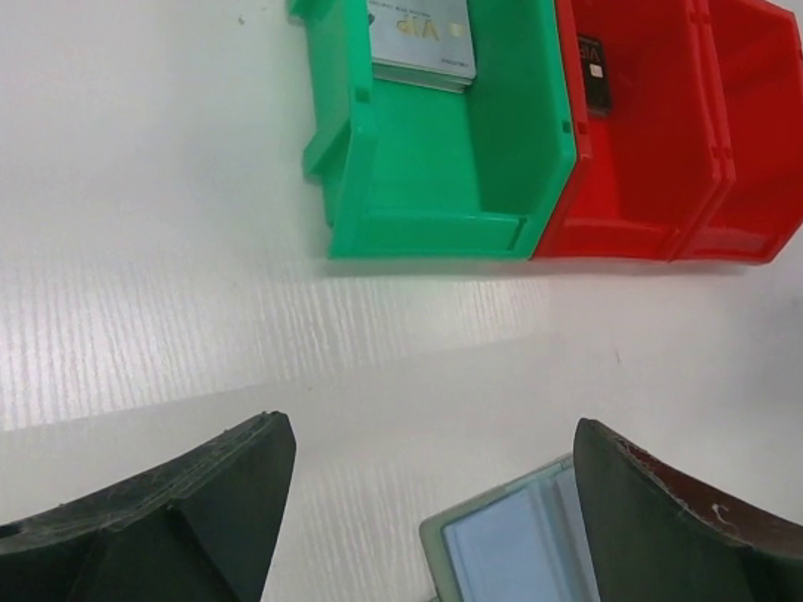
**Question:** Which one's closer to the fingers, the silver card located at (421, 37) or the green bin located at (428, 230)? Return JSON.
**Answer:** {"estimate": "green bin"}

